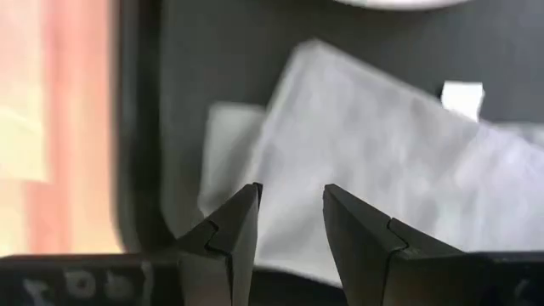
At what distance from the camera does the surface at [239, 116] appear?
=> 172 mm
Give me the range from the camera to the surface at [263, 187].
=> 172 mm
Is it more than 400 mm from the camera to the surface at [22, 243]? Write 1 for yes and 0 for no.
=> 0
What's the camera depth reading for the surface at [178, 83]?
=> 168 mm
Depth to the surface at [491, 33], please.
=> 169 mm
